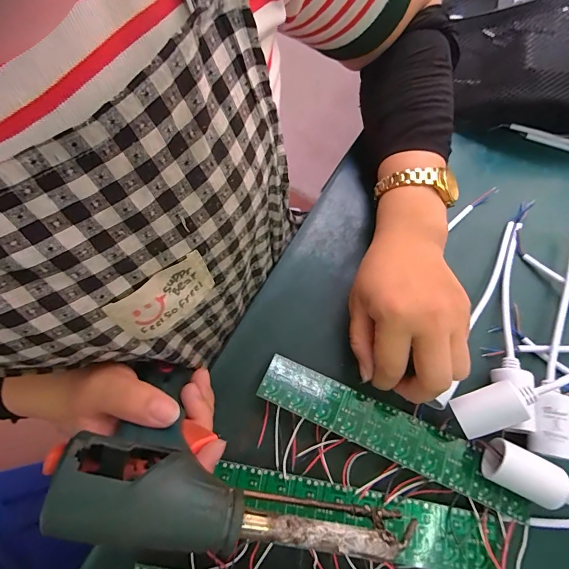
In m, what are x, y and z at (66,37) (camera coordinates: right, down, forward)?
(-0.084, -0.096, 0.136)

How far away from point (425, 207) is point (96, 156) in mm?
222

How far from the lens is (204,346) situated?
0.915 feet

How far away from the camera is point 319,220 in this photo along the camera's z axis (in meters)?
0.333

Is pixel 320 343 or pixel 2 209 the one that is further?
pixel 320 343

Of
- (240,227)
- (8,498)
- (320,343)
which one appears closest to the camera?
(240,227)

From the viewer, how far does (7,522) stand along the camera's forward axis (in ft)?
2.350

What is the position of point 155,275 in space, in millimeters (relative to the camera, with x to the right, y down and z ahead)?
(-71, -5, 195)

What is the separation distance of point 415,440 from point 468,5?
0.519m

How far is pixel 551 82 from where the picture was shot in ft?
1.051

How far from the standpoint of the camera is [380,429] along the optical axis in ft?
0.847

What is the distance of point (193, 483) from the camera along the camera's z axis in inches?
6.52

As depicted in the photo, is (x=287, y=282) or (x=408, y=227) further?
(x=287, y=282)

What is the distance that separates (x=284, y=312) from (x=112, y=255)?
15.7 centimetres

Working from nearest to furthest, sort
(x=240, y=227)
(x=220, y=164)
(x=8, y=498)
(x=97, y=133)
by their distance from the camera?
(x=97, y=133), (x=220, y=164), (x=240, y=227), (x=8, y=498)

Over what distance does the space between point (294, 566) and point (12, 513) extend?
0.821 metres

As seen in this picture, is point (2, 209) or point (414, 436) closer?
point (2, 209)

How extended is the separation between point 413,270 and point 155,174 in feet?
0.560

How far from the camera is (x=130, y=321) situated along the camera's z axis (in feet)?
0.657

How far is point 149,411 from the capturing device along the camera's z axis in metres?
0.199

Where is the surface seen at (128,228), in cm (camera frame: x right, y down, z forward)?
(-7.9, -2.8, 17.8)

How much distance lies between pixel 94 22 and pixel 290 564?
31.1cm

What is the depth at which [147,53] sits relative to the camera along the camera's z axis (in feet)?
0.506
